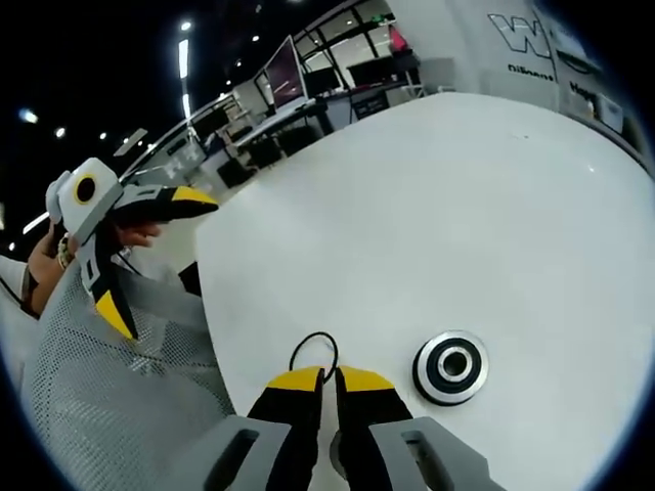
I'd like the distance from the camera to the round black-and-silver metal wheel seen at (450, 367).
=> 9.1 centimeters.
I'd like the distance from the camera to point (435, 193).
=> 21.5 centimeters.
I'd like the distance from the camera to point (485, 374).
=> 8.0 centimeters.
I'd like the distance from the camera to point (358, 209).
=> 24.3 centimeters.
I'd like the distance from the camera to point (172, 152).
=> 354.9 centimeters.
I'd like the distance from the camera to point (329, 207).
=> 26.9 centimeters.
